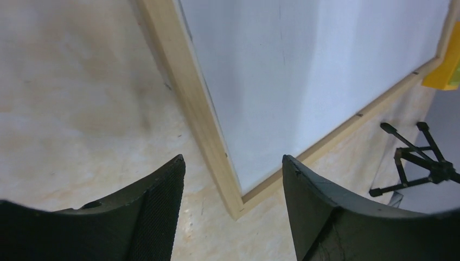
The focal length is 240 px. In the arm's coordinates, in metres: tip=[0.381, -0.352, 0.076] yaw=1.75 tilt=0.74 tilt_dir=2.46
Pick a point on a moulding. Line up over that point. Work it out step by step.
Moulding: at (190, 103)
Going straight down, the gripper lands at: (200, 135)
Gap right in the image ≈ -0.007 m
Gap up in the image ≈ 0.028 m
Image right, in the arm's axes = (cos(yaw), sin(yaw)) = (cos(1.75), sin(1.75)) = (-0.178, 0.984)
Image up, in the arm's axes = (-sin(yaw), cos(yaw)) = (-0.984, -0.178)
Move = gap right * image right + gap up * image up = -0.007 * (-0.178, 0.984) + 0.028 * (-0.984, -0.178) = (-0.026, -0.012) m
Goal = tip + move = (0.381, -0.352) + (-0.026, -0.012) = (0.355, -0.364) m
Length of the move = sqrt((-0.026)^2 + (-0.012)^2) = 0.029 m
Lined up already (within 0.02 m)? 0.029 >= 0.02, so no
